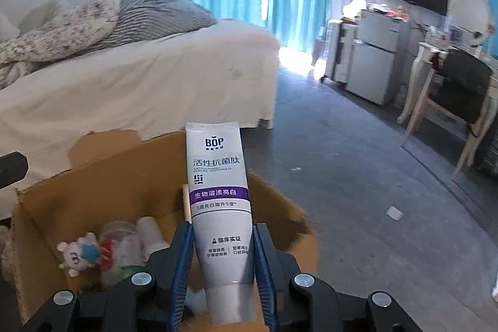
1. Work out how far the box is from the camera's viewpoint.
About 351 millimeters.
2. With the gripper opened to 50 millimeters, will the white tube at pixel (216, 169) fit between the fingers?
Yes.
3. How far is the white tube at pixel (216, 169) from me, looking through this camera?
About 122 millimeters.
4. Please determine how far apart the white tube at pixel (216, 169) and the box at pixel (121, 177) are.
About 268 millimeters.
